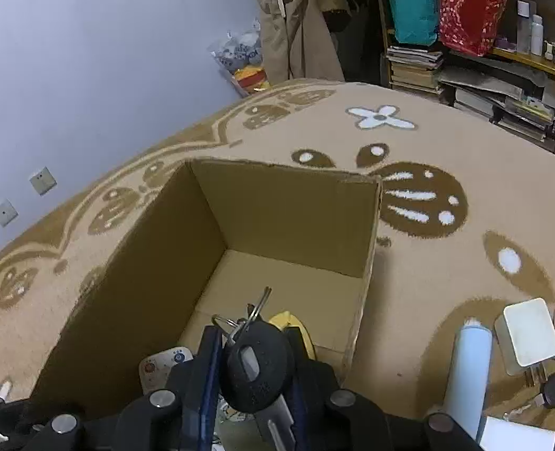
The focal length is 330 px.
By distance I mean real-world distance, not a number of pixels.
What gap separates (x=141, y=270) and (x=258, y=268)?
0.367 ft

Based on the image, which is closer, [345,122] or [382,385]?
[382,385]

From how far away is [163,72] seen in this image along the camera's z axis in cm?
111.2

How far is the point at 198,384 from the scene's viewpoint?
8.0 cm

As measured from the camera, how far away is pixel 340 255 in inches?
9.85

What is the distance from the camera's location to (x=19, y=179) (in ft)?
3.013

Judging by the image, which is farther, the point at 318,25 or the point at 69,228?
the point at 318,25

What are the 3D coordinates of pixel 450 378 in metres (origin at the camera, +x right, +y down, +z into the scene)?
(0.121, 0.100, 0.181)

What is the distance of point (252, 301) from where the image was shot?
0.262m

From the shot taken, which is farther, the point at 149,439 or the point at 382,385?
the point at 382,385

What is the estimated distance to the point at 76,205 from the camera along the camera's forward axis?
458 millimetres

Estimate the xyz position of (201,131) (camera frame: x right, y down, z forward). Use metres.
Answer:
(-0.131, -0.168, 0.548)

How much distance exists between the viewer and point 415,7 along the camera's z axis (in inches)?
30.54

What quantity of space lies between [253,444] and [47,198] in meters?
1.258

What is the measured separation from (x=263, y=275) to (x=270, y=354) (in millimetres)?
180

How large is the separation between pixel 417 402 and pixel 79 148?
1.265m

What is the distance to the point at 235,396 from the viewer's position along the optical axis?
0.306ft

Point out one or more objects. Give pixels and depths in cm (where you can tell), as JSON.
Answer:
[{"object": "white square block", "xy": [527, 336]}, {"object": "wall", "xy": [41, 35], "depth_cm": 76.2}, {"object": "open cardboard box", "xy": [168, 241], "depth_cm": 22.2}, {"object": "pale blue tube", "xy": [469, 378], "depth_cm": 16.9}]
